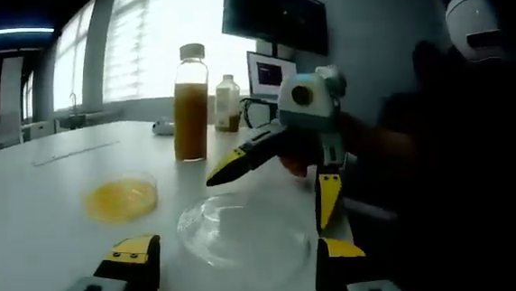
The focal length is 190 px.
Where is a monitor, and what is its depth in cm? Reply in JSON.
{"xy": [274, 13], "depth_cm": 75.1}
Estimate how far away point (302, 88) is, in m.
0.193
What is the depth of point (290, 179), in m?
0.292
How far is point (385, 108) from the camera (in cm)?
86.2
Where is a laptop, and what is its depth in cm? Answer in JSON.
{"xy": [269, 76], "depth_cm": 92.5}
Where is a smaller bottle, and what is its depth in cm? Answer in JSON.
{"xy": [227, 103], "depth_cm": 69.2}
